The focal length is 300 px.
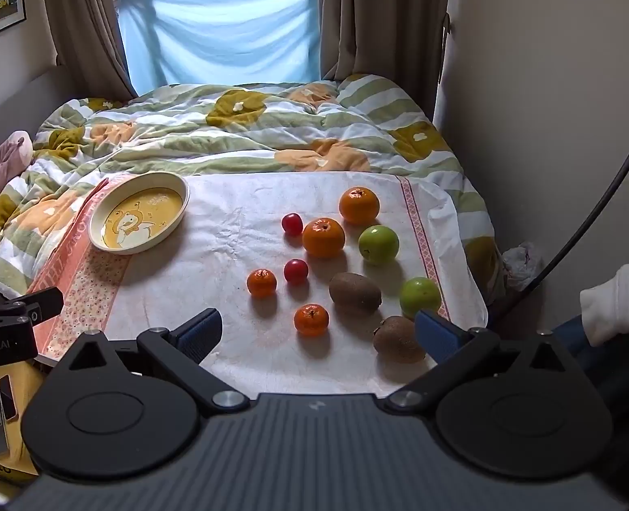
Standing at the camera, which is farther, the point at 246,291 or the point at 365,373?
the point at 246,291

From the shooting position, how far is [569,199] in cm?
58.3

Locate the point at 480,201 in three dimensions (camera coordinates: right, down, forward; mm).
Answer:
(451, -141, 724)

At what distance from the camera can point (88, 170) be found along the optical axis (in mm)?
903

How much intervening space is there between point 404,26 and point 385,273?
1.329 meters

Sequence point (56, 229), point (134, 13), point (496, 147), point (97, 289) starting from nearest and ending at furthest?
point (97, 289) → point (56, 229) → point (496, 147) → point (134, 13)

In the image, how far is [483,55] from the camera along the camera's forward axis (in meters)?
0.854

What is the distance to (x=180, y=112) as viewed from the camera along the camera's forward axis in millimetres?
1084

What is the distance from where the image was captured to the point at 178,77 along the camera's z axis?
4.601 ft

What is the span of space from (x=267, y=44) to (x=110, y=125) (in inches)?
35.99

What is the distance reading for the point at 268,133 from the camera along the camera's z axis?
0.952 meters

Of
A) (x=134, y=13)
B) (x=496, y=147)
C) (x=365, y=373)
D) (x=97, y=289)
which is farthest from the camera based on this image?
(x=134, y=13)

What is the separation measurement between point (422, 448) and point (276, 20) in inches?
68.31

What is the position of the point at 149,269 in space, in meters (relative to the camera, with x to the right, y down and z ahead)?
(-0.248, 0.024, 0.406)

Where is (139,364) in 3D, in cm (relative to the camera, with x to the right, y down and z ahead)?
(-5.5, 3.5, 8.0)

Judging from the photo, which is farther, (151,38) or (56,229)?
(151,38)

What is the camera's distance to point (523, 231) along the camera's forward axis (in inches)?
31.84

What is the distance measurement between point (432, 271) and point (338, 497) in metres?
0.411

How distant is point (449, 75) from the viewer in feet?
3.806

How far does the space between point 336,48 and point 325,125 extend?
1.804 ft

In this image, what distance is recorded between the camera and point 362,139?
2.986ft

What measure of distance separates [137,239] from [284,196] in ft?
0.859

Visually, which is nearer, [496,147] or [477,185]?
[496,147]
